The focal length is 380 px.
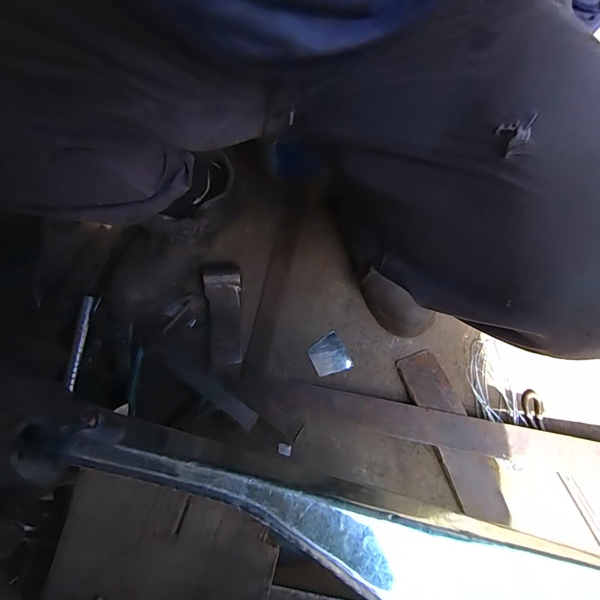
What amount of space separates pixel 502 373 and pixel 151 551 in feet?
1.851

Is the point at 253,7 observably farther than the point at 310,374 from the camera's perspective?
No

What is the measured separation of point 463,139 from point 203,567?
0.349 meters

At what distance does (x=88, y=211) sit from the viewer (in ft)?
1.325

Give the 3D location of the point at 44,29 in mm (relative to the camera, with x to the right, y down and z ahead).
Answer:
(-177, -187, 263)

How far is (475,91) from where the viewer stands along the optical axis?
0.780ft

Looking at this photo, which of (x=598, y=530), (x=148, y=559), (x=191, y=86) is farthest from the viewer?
(x=598, y=530)

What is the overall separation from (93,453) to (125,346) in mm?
348

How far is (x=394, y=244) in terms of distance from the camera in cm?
29.4

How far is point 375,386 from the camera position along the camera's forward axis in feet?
2.007

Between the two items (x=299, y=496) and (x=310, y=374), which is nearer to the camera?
(x=299, y=496)

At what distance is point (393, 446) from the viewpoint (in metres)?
0.592

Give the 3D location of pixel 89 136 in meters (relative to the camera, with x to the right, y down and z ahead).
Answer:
(-0.177, -0.137, 0.319)

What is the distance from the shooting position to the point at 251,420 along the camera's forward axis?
0.563 m

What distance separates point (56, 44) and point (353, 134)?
223mm

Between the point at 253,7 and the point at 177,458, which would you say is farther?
the point at 177,458

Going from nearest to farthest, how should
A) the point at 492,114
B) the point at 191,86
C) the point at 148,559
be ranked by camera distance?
the point at 492,114
the point at 148,559
the point at 191,86

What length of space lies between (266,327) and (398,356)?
0.223 m

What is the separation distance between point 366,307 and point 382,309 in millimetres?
42

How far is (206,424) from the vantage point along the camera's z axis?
0.567 meters

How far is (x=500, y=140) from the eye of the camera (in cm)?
22.4

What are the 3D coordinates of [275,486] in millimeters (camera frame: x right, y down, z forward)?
(-18, 140, 286)

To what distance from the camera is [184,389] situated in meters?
0.591
